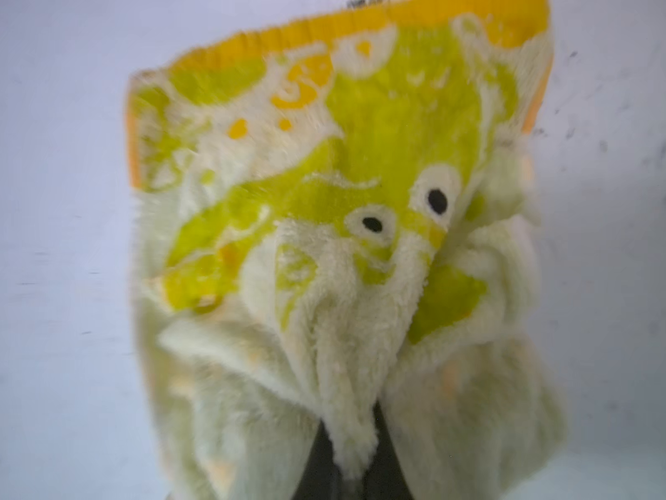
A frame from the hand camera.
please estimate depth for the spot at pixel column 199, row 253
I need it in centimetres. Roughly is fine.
14 cm

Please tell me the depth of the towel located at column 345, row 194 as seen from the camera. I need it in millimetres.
126 mm

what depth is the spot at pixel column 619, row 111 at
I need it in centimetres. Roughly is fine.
13 cm

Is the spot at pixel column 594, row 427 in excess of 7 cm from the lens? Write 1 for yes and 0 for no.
1

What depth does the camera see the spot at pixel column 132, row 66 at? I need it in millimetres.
175 mm

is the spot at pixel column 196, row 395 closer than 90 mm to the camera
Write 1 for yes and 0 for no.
0

